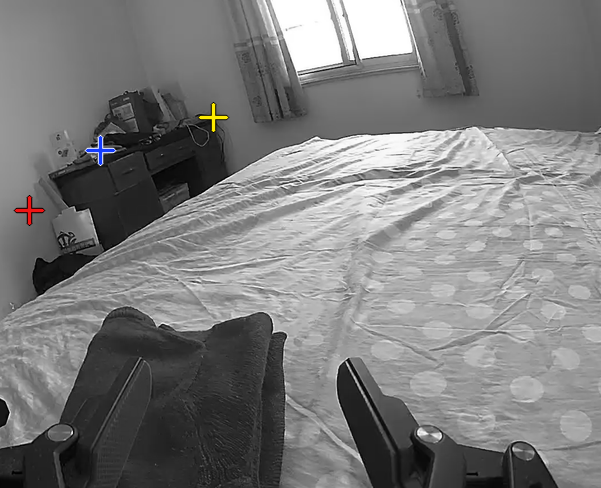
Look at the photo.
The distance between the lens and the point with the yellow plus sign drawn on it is 2.52 metres.
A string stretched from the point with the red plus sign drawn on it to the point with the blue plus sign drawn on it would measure 0.62 metres.
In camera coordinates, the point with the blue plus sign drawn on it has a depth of 1.63 metres.
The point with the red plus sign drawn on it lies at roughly 1.64 metres from the camera.
